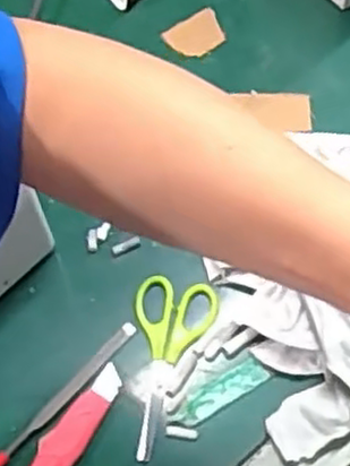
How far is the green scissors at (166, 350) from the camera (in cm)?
58.2
